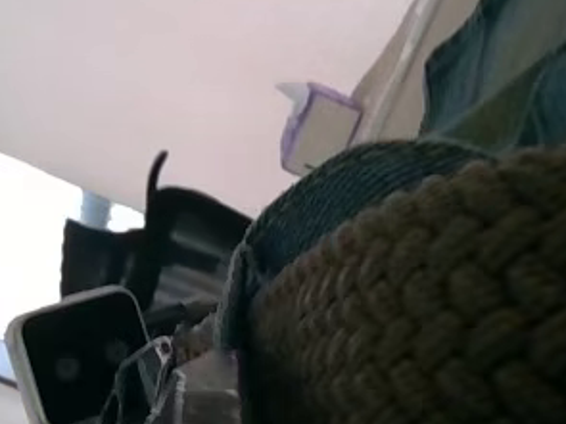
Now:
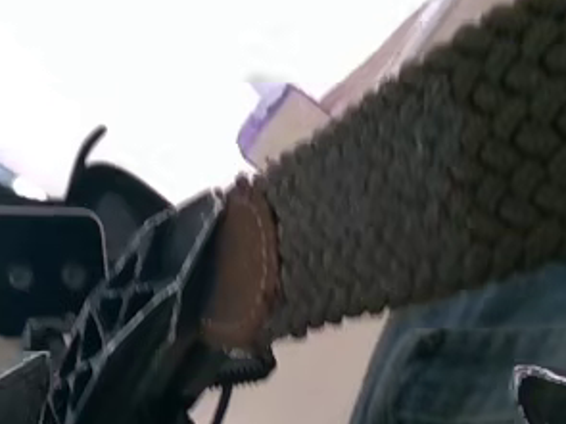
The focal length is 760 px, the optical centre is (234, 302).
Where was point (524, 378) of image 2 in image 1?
on the gripper
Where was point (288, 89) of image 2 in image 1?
[313, 95]
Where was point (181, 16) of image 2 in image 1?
[217, 28]
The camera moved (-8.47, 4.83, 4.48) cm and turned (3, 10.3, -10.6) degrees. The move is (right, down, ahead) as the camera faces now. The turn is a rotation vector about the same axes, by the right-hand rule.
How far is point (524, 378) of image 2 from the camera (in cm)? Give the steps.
In image 1: it moves with the camera, so can't triangulate
Depth: about 10.8 cm
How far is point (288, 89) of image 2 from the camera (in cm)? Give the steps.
In image 1: (313, 95)
Lens distortion: small
Without the rotation = (313, 95) rotated by (-3, -10.3, 10.6) degrees = (209, 143)
Disparity in x = 209 - 288 = -79 px
Pixels from centre = 209 - 234 = -25 px
Depth = (focal length * move right - pixels from centre * move ahead) / disparity = (760 * (-8.47) - (-25) * 4.48) / (-79) = (-6437.2 - (-112)) / (-79) = -6325.2 / (-79) = 80.1 cm
